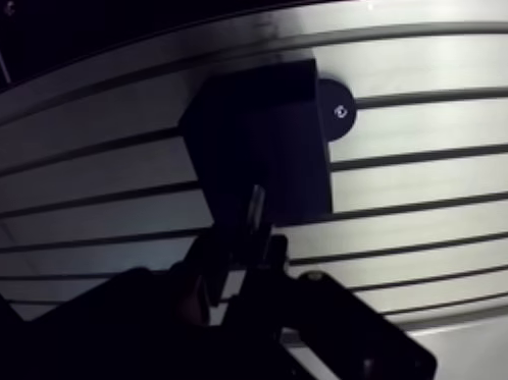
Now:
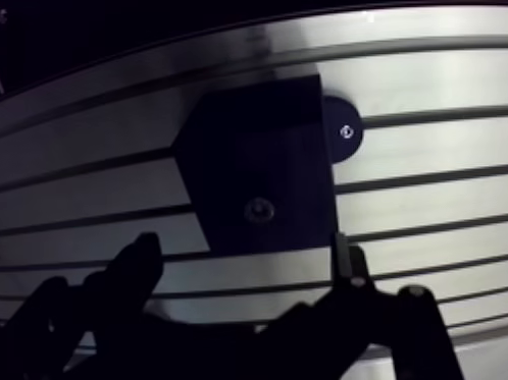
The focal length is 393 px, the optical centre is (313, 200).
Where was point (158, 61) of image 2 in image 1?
[167, 46]
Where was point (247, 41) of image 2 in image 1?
[253, 27]
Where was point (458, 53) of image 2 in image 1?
[451, 37]
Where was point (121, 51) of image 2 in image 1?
[132, 37]
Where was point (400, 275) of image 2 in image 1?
[400, 250]
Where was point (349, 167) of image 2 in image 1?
[344, 145]
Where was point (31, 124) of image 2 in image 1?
[44, 108]
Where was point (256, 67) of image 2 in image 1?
[259, 51]
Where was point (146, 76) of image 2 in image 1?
[155, 61]
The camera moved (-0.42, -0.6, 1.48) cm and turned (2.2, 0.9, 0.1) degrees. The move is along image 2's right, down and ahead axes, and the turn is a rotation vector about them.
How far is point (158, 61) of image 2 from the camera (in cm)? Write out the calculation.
Same point in image 1: (167, 46)
Lens distortion: too large to triangulate
Depth ≈ 21.9 cm
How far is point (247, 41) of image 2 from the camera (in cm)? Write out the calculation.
Same point in image 1: (253, 27)
Lens distortion: too large to triangulate
Depth ≈ 21.5 cm
